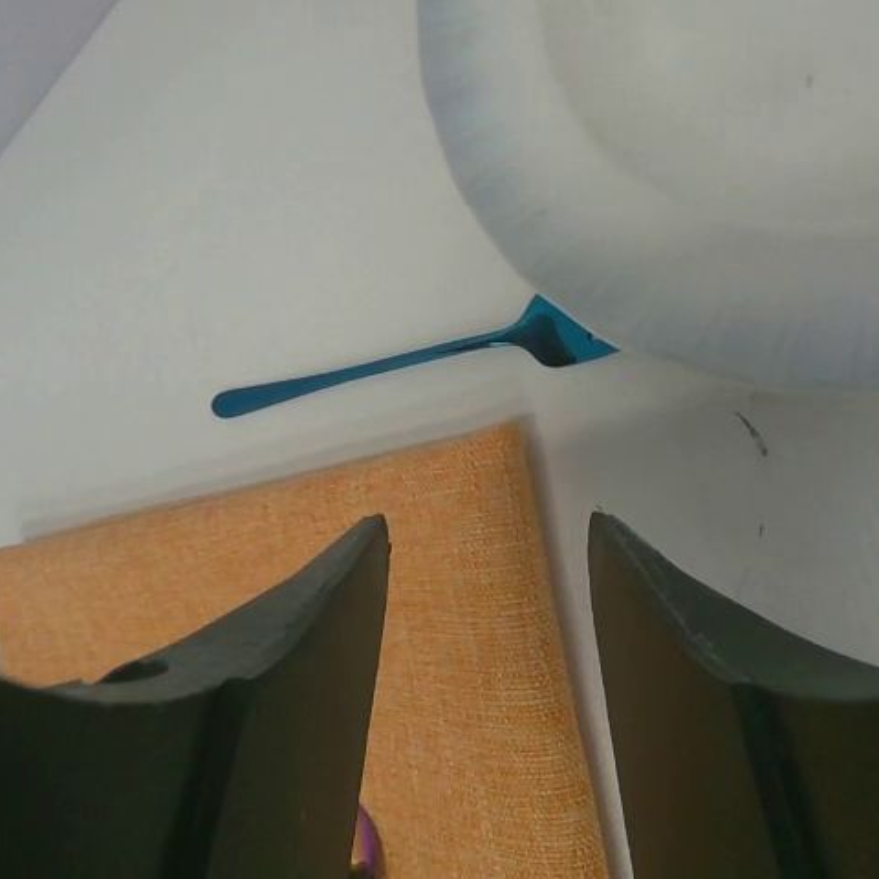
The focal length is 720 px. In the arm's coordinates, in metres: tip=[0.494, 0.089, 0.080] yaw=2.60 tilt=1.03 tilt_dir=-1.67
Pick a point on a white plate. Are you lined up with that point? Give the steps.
White plate: at (803, 193)
Going straight down, the gripper lands at: (621, 510)
Gap right in the image ≈ 0.053 m
Gap up in the image ≈ 0.074 m
Image right, in the arm's axes = (cos(yaw), sin(yaw)) = (cos(2.60), sin(2.60)) = (-0.857, 0.516)
Image up, in the arm's axes = (-sin(yaw), cos(yaw)) = (-0.516, -0.857)
Move = gap right × image right + gap up × image up = 0.053 × (-0.857, 0.516) + 0.074 × (-0.516, -0.857) = (-0.084, -0.036) m
Goal = tip + move = (0.494, 0.089) + (-0.084, -0.036) = (0.410, 0.053) m
Distance to move = √((-0.084)² + (-0.036)²) = 0.091 m
Lined up (within 0.02 m)? 0.091 ≥ 0.02, so no
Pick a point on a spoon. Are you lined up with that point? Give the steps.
Spoon: at (546, 330)
Going straight down, the gripper lands at: (621, 510)
Gap right in the image ≈ -0.021 m
Gap up in the image ≈ 0.053 m
Image right, in the arm's axes = (cos(yaw), sin(yaw)) = (cos(2.60), sin(2.60)) = (-0.857, 0.516)
Image up, in the arm's axes = (-sin(yaw), cos(yaw)) = (-0.516, -0.857)
Move = gap right × image right + gap up × image up = -0.021 × (-0.857, 0.516) + 0.053 × (-0.516, -0.857) = (-0.009, -0.056) m
Goal = tip + move = (0.494, 0.089) + (-0.009, -0.056) = (0.485, 0.033) m
Distance to move = √((-0.009)² + (-0.056)²) = 0.057 m
Lined up (within 0.02 m)? 0.057 ≥ 0.02, so no
